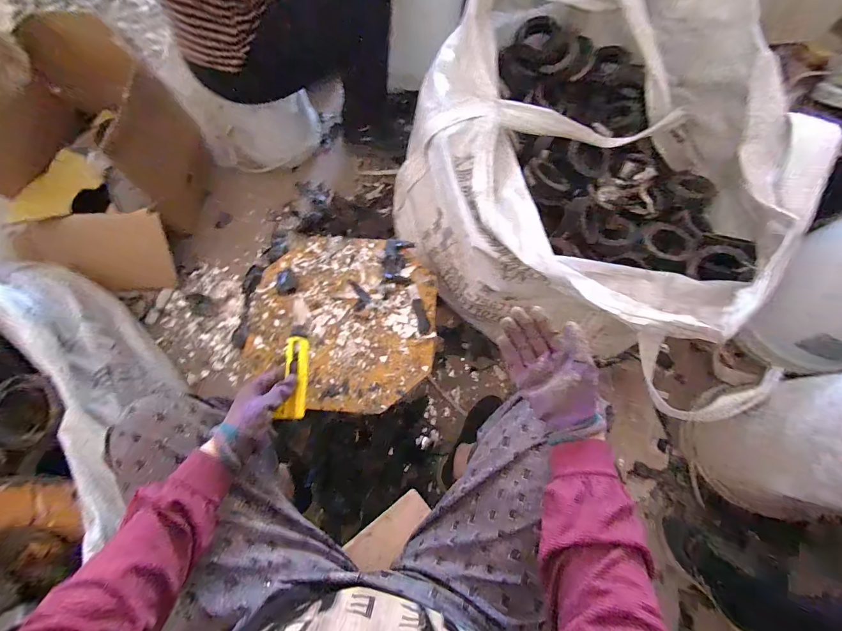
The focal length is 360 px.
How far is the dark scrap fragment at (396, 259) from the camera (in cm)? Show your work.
Edge pixels: (396, 239), (396, 283)
Physical size ≈ 9.2 cm
Size in the image = 283 - 239 = 44 px
Distance from the camera = focal length * physical size / size in the image = 360 * 9.2 / 44 = 75.3 cm
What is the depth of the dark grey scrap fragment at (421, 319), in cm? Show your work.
Edge pixels: (416, 298), (426, 334)
Physical size ≈ 7.4 cm
Size in the image = sqrt((426 - 416)^2 + (334 - 298)^2) = 37 px
Distance from the camera = focal length * physical size / size in the image = 360 * 7.4 / 37 = 72.0 cm
